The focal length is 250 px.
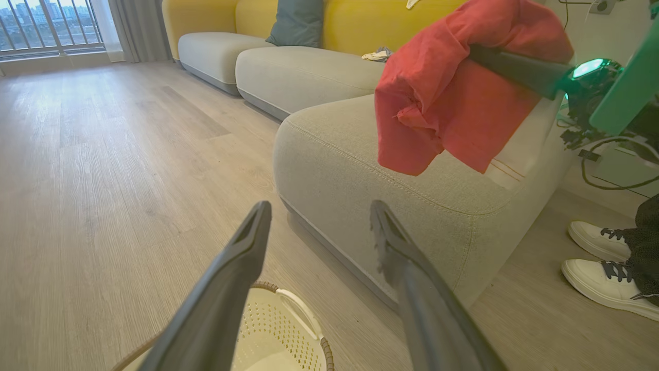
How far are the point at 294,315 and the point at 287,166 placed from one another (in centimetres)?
34.1

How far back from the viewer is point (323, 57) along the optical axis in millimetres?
1340

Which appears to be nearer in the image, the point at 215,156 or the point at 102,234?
the point at 102,234

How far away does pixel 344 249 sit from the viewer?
0.552m

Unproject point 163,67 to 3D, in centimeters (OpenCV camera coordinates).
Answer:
(-169.7, -114.0, 256.5)

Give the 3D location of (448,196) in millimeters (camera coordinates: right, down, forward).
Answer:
(186, 29, 385)

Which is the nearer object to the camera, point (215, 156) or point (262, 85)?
point (215, 156)

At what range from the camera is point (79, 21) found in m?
2.373

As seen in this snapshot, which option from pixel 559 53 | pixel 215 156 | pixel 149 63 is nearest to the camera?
pixel 559 53

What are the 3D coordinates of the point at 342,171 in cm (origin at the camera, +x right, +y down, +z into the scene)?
(2.8, -1.2, 49.2)

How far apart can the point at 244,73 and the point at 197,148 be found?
2.109 feet

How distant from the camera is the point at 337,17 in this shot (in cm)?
159.9

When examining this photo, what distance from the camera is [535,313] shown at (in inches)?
23.44

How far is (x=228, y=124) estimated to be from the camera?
1432 mm

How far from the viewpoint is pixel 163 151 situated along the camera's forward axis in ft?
3.735

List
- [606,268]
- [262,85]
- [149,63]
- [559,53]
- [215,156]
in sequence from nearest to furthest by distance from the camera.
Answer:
[559,53]
[606,268]
[215,156]
[262,85]
[149,63]

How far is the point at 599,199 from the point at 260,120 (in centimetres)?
170.4

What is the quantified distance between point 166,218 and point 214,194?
16.9cm

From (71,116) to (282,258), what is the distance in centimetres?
169.0

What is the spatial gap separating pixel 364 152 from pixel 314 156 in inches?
4.82

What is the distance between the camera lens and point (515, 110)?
0.189 metres

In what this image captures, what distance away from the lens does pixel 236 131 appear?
1.366 m

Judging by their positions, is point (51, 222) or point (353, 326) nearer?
point (353, 326)
